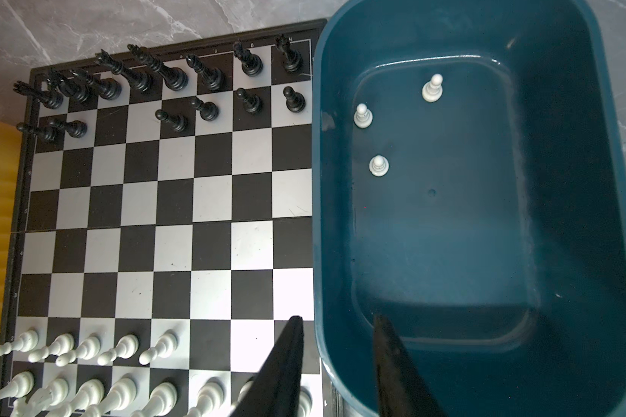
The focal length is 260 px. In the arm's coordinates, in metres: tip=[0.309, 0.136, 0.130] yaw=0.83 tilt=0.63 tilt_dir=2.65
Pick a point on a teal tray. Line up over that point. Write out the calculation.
Teal tray: pixel (564, 160)
Where the gripper would land: (360, 271)
Error right in the image ≈ 0.135 m
Error up in the image ≈ 0.072 m
Image right, in the arm's axes = (cos(yaw), sin(yaw)) = (cos(0.83), sin(0.83)) = (0.675, 0.738)
Image up, in the arm's axes = (-sin(yaw), cos(yaw)) = (-0.738, 0.675)
Move = error right × image right + error up × image up = 0.135 × (0.675, 0.738) + 0.072 × (-0.738, 0.675) = (0.038, 0.148) m
Goal = tip + move = (0.309, 0.136) + (0.038, 0.148) = (0.347, 0.284) m
Distance to move = √(0.038² + 0.148²) = 0.153 m
Lined up to begin with (within 0.02 m)? 0.153 ≥ 0.02, so no
